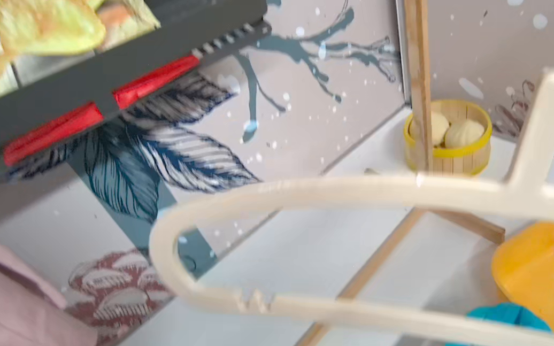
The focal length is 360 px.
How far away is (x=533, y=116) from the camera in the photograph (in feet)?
0.414

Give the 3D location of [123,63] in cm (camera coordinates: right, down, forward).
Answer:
(-13.0, -9.0, 36.2)

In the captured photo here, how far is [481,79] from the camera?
0.697m

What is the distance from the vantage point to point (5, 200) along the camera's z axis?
1.704ft

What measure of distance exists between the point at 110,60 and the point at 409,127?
20.27 inches

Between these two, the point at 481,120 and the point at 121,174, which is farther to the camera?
the point at 481,120

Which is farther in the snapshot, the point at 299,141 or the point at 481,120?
the point at 299,141

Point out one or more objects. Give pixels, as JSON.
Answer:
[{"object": "bare cream plastic hanger", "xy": [346, 187]}]

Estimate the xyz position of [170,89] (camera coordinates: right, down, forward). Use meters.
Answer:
(-0.147, -0.115, 0.584)

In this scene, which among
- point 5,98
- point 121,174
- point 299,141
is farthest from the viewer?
point 299,141

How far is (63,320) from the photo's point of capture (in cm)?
35.8

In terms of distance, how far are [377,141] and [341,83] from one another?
0.463 feet

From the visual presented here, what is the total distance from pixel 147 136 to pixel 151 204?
0.332 feet

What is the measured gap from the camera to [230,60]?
0.620 metres

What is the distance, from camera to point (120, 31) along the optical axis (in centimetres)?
36.6

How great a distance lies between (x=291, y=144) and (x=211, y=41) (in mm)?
350

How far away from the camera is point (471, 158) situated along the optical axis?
1.894 feet

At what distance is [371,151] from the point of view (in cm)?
75.1
